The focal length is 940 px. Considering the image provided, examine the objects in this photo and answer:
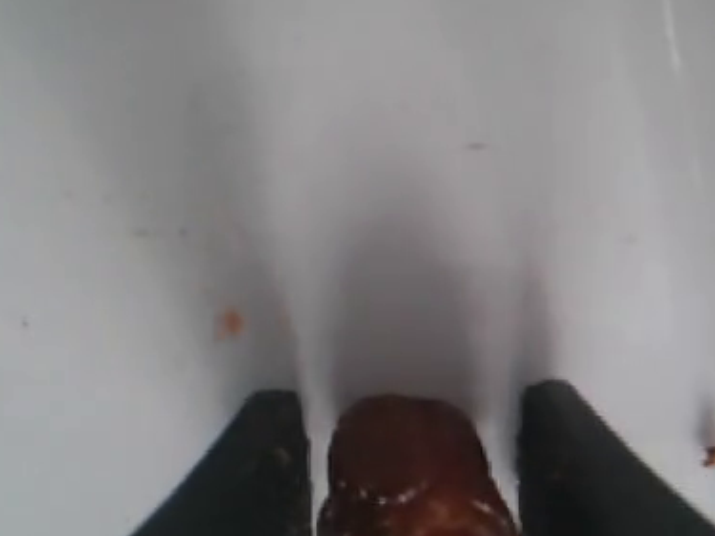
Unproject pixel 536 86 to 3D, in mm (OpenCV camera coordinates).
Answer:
(23, -24, 121)

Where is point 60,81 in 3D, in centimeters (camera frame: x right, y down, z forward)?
(-3.8, -2.4, 12.1)

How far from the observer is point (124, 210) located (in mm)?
124

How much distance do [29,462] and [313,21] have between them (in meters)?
0.070

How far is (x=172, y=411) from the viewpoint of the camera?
0.423 ft

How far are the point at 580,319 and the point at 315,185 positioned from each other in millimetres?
40

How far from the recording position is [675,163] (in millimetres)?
122

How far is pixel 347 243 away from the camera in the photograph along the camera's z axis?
12.5 centimetres

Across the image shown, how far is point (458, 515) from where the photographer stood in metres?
0.108

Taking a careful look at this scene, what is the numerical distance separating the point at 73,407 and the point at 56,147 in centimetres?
3.4

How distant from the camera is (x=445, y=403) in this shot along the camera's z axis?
0.126m

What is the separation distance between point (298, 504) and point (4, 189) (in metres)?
0.056

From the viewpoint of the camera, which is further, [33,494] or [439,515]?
[33,494]

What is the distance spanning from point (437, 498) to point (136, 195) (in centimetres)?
5.4

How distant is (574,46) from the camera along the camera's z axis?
0.120 meters

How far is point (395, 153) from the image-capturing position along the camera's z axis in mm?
122

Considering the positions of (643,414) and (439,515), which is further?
(643,414)

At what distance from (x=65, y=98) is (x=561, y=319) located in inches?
2.80

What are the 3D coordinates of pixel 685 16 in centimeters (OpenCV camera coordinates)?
(4.2, -3.2, 11.8)

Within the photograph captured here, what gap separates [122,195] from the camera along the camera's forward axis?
0.124 m
